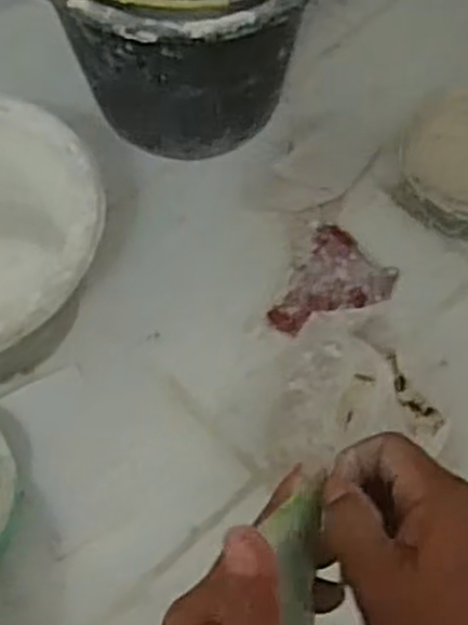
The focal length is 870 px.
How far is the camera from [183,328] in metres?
0.844

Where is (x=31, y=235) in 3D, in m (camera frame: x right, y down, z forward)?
(-0.190, -0.073, 0.839)

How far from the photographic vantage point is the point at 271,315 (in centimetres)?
83.3

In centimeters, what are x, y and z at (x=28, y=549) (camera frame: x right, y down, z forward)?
(-17.4, 20.2, 74.5)

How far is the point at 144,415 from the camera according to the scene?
0.808 m

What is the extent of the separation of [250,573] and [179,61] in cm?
52.4

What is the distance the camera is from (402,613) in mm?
358

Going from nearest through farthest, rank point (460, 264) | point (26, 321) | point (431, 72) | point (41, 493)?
1. point (26, 321)
2. point (41, 493)
3. point (460, 264)
4. point (431, 72)

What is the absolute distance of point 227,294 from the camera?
85.4 cm

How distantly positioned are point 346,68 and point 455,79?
0.124 metres

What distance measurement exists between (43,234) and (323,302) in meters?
0.274

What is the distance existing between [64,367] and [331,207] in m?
0.316

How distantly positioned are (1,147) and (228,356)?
0.902ft

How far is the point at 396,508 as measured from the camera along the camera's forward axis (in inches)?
15.30

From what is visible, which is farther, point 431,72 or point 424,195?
point 431,72

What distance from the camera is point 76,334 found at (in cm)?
84.0

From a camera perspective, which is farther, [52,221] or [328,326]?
[52,221]

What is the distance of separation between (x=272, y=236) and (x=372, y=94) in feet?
0.687

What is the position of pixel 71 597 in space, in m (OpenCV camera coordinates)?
(-0.137, 0.241, 0.737)

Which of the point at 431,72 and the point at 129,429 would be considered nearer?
the point at 129,429

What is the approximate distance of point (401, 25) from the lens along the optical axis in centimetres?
102.0

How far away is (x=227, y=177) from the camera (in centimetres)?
90.6

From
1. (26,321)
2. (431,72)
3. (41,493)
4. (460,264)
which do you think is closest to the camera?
(26,321)
